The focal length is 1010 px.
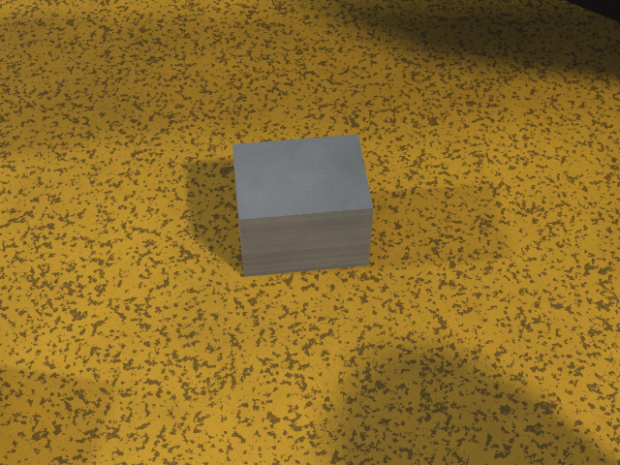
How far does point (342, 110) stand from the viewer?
16.24 inches

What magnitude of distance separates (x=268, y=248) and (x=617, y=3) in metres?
0.198

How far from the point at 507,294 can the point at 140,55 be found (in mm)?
189

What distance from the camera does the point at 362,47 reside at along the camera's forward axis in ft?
1.433

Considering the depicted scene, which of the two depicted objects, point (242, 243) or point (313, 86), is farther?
point (313, 86)

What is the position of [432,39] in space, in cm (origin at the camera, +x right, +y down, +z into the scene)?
(5.4, -8.5, 44.1)

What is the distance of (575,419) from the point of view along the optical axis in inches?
12.76

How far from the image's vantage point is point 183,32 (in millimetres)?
443

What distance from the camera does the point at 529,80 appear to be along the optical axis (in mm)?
424

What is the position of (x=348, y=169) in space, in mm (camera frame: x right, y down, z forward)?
(13, -22, 349)

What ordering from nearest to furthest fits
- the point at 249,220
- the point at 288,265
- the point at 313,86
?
the point at 249,220
the point at 288,265
the point at 313,86

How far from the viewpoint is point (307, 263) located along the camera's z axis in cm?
35.7

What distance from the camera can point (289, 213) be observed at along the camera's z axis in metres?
0.336

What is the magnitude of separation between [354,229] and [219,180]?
68mm

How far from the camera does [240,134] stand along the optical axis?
0.404 metres

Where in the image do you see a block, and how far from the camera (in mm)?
(302, 204), 339 mm

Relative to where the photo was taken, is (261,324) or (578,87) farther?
(578,87)

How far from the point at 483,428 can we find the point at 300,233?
3.48 inches
